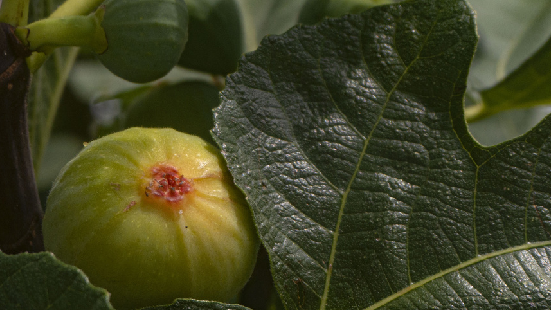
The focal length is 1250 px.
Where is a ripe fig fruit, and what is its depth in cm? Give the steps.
Position in the image: (152, 219)
Edge pixels: (53, 186), (255, 253)
Span in the image = √((255 - 53)² + (253 - 186)²) = 213 px
Actual span ≈ 4.8 cm
Depth = focal length · actual span / span in the image = 1250 · 4.8 / 213 = 28.2 cm
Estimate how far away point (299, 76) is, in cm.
30.9
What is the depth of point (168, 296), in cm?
28.2
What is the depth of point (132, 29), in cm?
29.4
